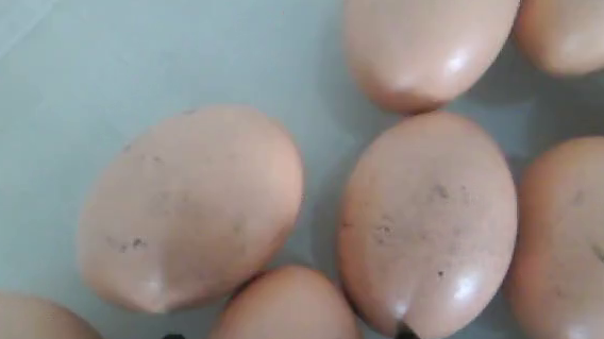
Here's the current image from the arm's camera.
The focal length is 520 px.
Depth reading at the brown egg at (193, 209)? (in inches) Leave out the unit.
4.2
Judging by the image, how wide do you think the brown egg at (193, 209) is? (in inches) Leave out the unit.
1.5
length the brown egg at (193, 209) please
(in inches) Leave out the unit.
2.1
